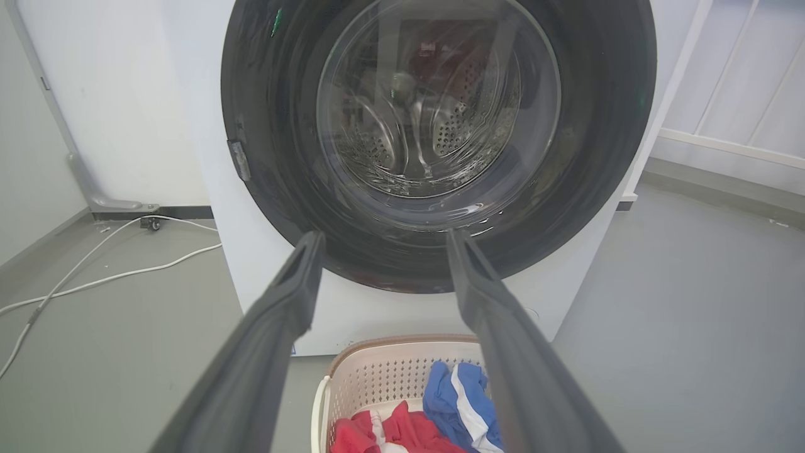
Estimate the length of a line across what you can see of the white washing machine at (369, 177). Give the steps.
True size ≈ 54.0 cm
Edge pixels: (204, 177), (626, 177)
Size in pixels = 626 - 204 = 422 px
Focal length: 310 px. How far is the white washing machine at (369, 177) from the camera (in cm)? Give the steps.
Depth = focal length * true size / size in pixels = 310 * 54.0 / 422 = 39.7 cm
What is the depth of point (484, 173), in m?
0.480
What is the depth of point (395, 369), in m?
0.523
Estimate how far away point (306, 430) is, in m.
0.510
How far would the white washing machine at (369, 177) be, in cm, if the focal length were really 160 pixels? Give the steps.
Depth = focal length * true size / size in pixels = 160 * 54.0 / 422 = 20.5 cm
